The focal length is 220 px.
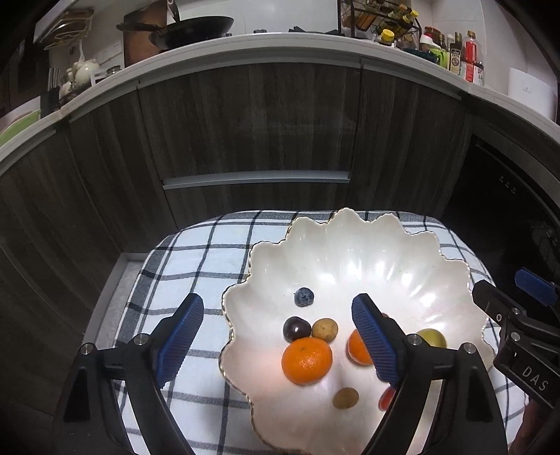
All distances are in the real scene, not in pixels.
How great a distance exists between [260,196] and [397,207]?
477 millimetres

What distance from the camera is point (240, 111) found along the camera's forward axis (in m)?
0.472

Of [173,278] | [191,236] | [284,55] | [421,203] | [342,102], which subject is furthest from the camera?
[421,203]

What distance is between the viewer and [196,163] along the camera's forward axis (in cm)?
56.9

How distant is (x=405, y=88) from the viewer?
392 millimetres

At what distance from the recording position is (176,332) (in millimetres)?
76

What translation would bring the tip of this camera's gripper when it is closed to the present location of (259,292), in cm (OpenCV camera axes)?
(-1.8, 2.0, 8.3)

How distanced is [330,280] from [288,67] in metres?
0.476

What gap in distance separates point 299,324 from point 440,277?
0.618ft

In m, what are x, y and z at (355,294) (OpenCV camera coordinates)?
(0.097, 0.070, 0.248)

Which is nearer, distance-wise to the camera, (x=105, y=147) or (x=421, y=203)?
(x=105, y=147)

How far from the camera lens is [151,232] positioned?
2.490 feet

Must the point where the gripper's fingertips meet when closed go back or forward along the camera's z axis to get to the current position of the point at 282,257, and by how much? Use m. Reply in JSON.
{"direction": "forward", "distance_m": 0.108}

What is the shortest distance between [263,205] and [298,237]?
0.442 m

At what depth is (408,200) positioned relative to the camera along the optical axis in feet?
2.116

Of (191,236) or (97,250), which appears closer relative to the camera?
(191,236)

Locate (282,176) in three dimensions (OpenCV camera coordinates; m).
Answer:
(0.014, -0.177, 0.602)

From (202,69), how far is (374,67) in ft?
1.390

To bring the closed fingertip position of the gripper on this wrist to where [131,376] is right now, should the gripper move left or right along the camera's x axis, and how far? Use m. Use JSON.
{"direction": "left", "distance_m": 0.048}

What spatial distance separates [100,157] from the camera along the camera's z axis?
0.510 meters

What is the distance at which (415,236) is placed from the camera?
0.785 ft

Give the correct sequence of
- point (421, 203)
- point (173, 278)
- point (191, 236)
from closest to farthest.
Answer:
point (173, 278) → point (191, 236) → point (421, 203)

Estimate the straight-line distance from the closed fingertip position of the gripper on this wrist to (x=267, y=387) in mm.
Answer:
96

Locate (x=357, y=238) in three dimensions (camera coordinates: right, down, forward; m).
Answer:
(0.102, 0.001, 0.262)

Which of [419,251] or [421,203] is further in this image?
[421,203]

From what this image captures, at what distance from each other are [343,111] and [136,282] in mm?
578

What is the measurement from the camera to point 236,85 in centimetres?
42.1
